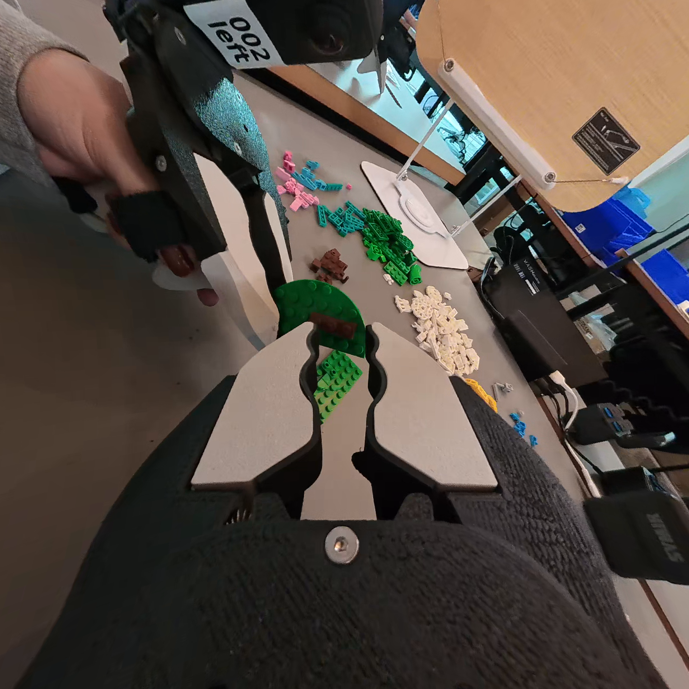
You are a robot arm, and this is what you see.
[request] What depth would a depth sensor at the camera report for the surface at (387, 466)? Answer in a sentence.
[reply] Judging by eye, the surface at (387, 466) is 6.9 centimetres from the camera.
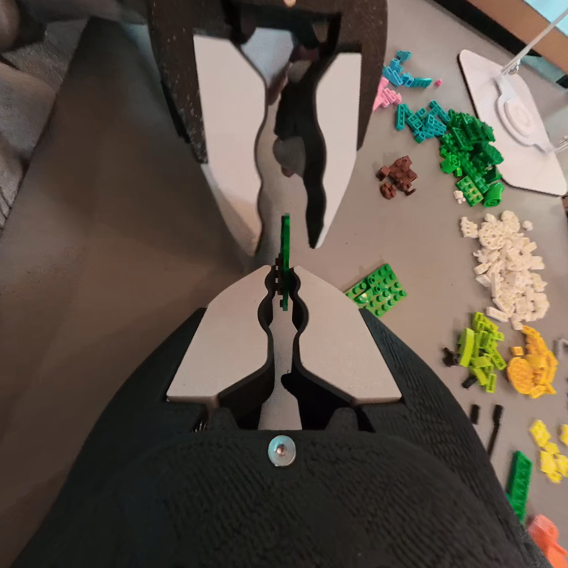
[request] What depth would a depth sensor at the camera report for the surface at (237, 264)? Answer in a sentence.
[reply] Judging by eye, the surface at (237, 264) is 16.3 centimetres from the camera.
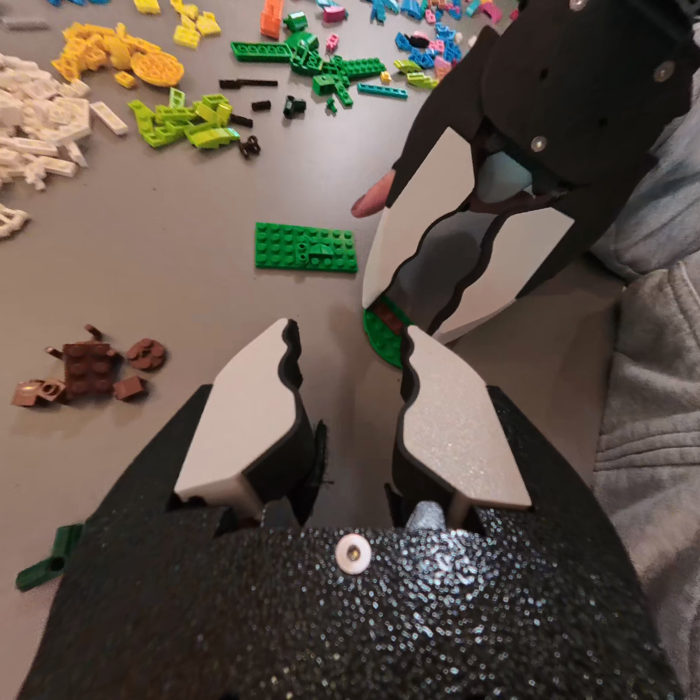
[request] What depth would a depth sensor at the camera report for the surface at (496, 655)? Answer in a sentence.
[reply] Judging by eye, the surface at (496, 655) is 4.0 centimetres from the camera.
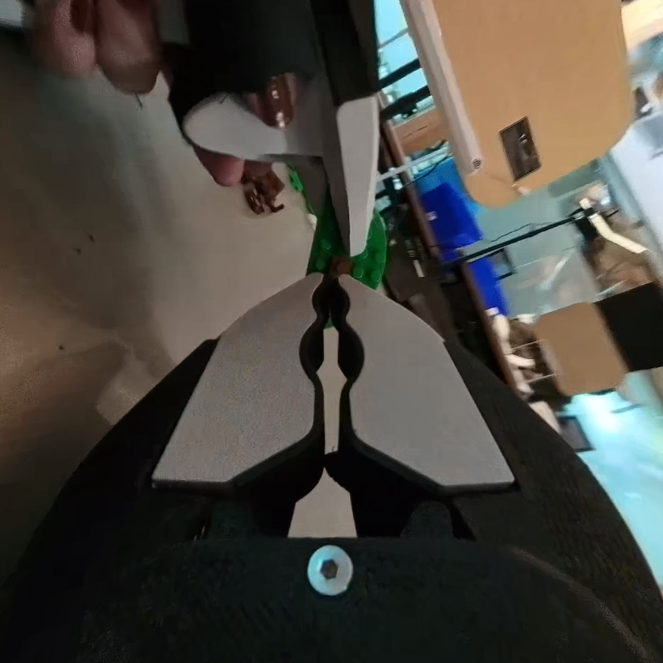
[request] What depth would a depth sensor at the camera report for the surface at (582, 326)? Answer in a sentence.
[reply] Judging by eye, the surface at (582, 326) is 150.9 centimetres from the camera.
